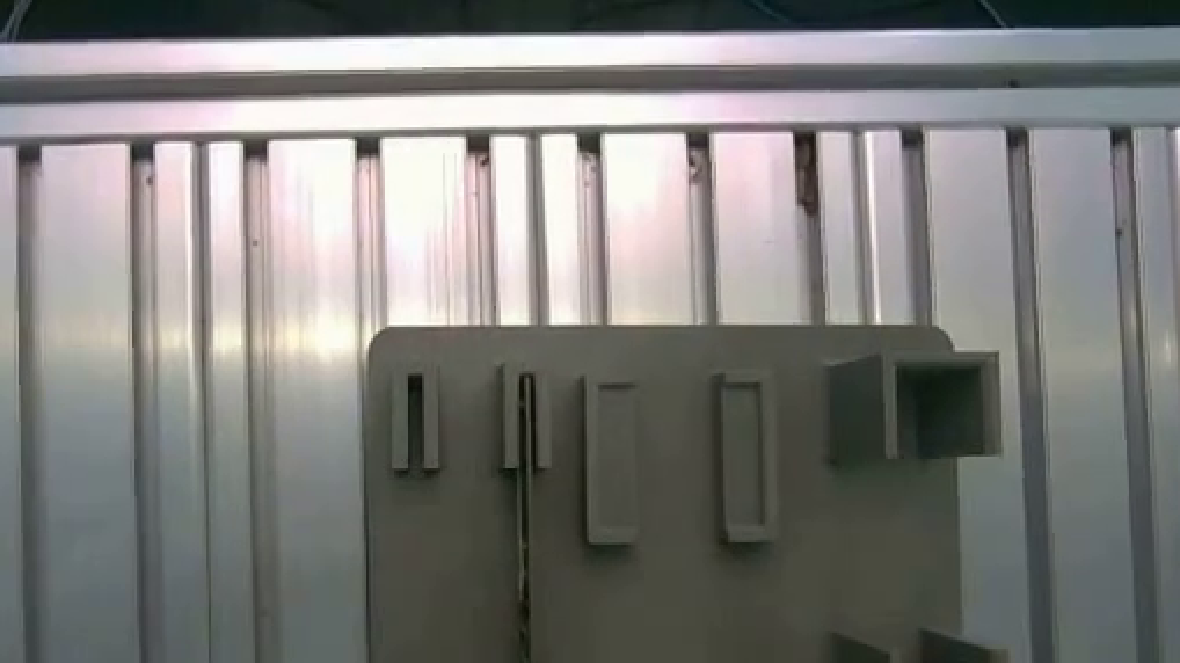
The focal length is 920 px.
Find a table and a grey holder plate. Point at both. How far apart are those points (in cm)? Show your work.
Table: pixel (68, 518), depth ≈ 31.8 cm
Grey holder plate: pixel (668, 608), depth ≈ 31.6 cm
Offset across the image ≈ 21.0 cm
Depth offset = 31.8 - 31.6 = 0.2 cm
Distance = √(offset across the image² + depth offset²) = √(21.0² + 0.2²) = 21.0 cm
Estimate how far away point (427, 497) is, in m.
0.316
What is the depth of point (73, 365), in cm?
32.1
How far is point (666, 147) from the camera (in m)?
0.330
